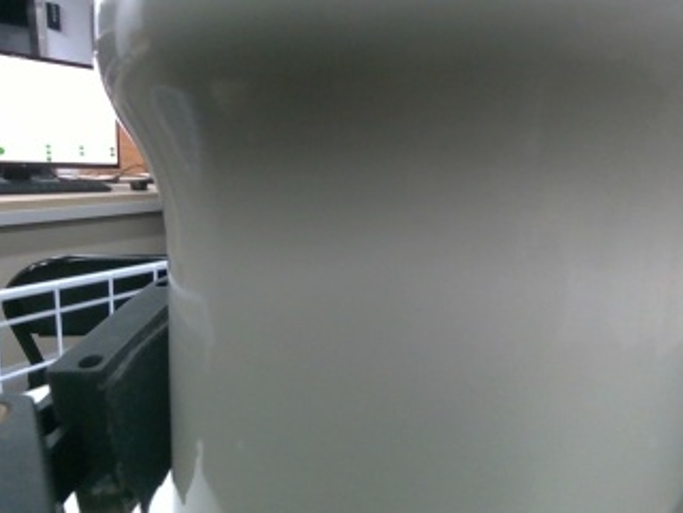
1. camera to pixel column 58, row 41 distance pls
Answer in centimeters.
About 288.5 cm from the camera.
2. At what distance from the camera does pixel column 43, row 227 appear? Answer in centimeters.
142.2 cm or so.
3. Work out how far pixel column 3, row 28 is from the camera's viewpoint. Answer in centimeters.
Estimated at 286.3 cm.
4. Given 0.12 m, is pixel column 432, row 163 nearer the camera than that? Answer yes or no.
Yes
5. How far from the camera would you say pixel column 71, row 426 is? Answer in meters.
Estimated at 0.067 m.
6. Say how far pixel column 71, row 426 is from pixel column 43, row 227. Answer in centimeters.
160.1 cm or so.
